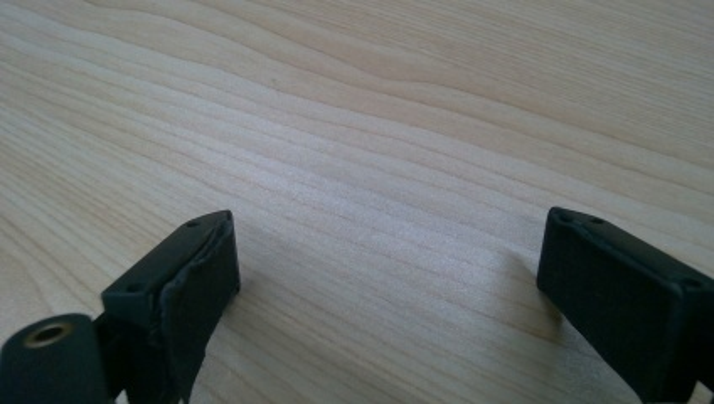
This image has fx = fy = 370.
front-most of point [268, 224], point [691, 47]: point [268, 224]
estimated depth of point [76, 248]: 4 in
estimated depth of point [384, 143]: 5 in
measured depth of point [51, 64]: 6 in
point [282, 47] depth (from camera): 6 in
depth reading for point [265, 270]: 4 in
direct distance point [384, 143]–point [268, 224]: 2 in
